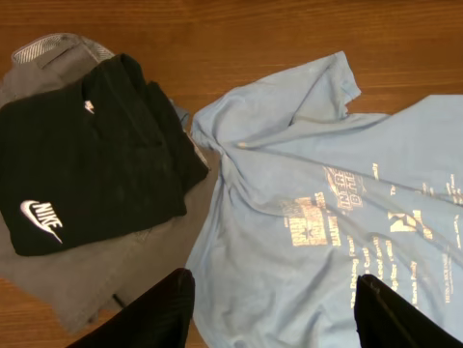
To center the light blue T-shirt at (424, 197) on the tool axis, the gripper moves 226 mm to the right and 170 mm down.
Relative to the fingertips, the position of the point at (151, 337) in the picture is lower.
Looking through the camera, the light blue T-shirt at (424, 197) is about 478 mm away.
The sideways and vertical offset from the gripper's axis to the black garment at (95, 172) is 176 mm to the left and 59 mm down.
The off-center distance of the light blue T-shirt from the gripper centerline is 226 mm to the right.
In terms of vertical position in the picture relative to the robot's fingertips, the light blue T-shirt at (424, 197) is further up.
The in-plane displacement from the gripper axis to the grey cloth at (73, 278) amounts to 207 mm to the left and 162 mm down.
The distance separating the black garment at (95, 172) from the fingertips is 273 mm.
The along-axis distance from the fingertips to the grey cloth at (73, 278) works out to 166 mm.
